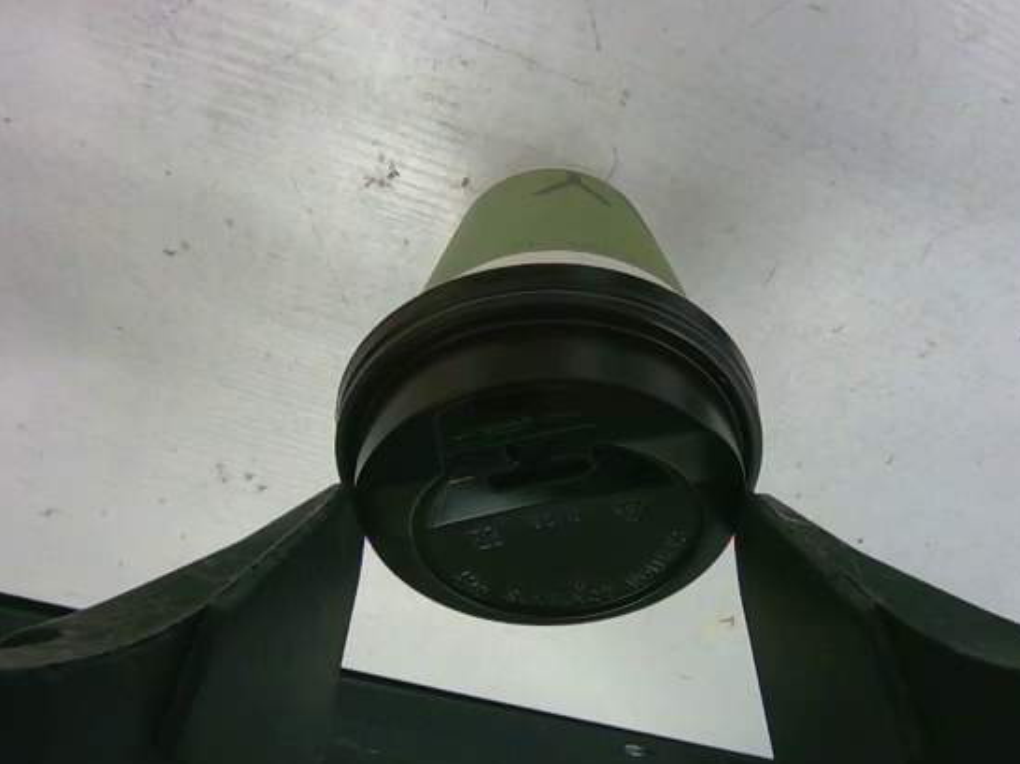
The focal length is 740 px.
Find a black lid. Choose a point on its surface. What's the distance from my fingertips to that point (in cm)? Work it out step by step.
Where the fingertips would meet: pixel (547, 507), depth ≈ 14.9 cm
Black lid: pixel (552, 424), depth ≈ 12.6 cm
Forward = object depth - fingertip depth = 12.6 - 14.9 = -2.3 cm
Right of the fingertips ≈ 0.1 cm
Down from the fingertips ≈ -1.7 cm
Distance = √(forward² + right² + down²) = √((-2.3)² + 0.1² + (-1.7)²) = 2.9 cm
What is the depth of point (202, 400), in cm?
28.9
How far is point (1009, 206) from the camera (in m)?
0.244
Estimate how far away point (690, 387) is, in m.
0.129
